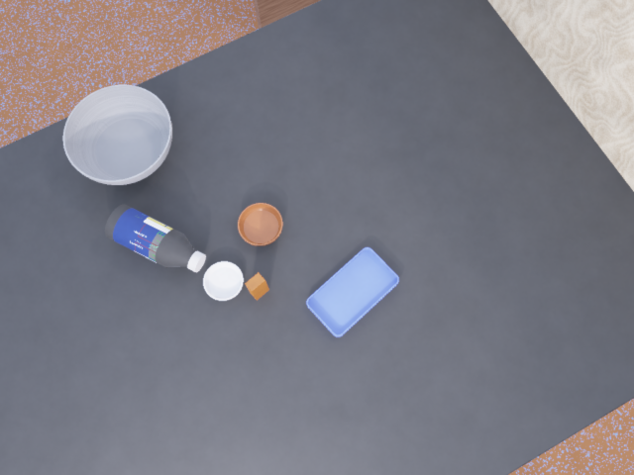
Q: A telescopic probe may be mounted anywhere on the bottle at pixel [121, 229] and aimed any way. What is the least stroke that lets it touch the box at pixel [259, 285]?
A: about 0.08 m
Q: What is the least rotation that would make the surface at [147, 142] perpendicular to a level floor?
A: about 90°
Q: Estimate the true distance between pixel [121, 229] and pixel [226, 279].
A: about 0.17 m
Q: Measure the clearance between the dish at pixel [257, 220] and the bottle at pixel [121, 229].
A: about 0.06 m
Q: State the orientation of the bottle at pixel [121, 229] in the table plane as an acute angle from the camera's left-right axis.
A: about 27°
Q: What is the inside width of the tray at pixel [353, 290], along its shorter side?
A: about 0.07 m
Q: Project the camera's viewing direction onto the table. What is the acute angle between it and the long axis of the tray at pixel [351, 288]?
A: about 50°
